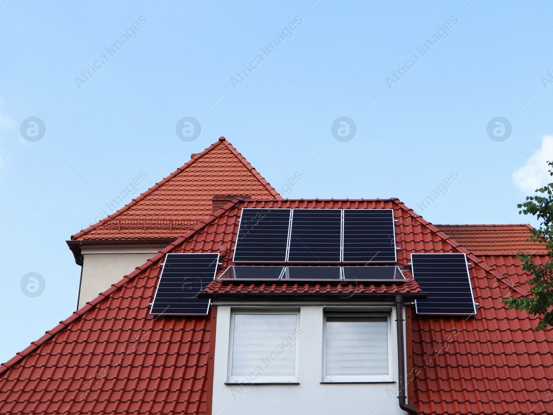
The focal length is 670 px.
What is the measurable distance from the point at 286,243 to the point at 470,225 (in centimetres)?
906

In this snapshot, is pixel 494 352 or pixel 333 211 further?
pixel 333 211

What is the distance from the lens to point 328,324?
11.6m

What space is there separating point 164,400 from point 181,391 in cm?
35

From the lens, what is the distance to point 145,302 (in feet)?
44.6

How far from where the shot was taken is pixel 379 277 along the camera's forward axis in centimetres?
1167

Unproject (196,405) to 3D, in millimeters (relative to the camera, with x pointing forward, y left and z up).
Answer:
(11091, 1315, -3258)

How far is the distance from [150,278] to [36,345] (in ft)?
8.83

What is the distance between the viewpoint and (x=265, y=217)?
15.3 meters

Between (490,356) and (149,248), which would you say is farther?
(149,248)

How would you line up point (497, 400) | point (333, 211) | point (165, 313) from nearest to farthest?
point (497, 400) < point (165, 313) < point (333, 211)

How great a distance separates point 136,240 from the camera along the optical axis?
16778 millimetres

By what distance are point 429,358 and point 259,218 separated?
5.23 meters

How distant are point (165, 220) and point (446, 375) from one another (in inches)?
345

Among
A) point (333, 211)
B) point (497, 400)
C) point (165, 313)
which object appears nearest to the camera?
point (497, 400)

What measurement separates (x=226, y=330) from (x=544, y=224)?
532 centimetres

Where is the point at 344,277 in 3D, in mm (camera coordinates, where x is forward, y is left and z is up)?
(11745, -1184, -1219)

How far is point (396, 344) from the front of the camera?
11101 millimetres

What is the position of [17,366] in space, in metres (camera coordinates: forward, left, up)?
(12.29, 4.75, -2.93)

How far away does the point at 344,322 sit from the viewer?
1162 cm

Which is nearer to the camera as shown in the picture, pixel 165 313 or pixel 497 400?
pixel 497 400

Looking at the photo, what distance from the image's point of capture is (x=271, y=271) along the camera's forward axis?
12.3 m

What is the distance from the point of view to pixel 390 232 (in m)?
14.4
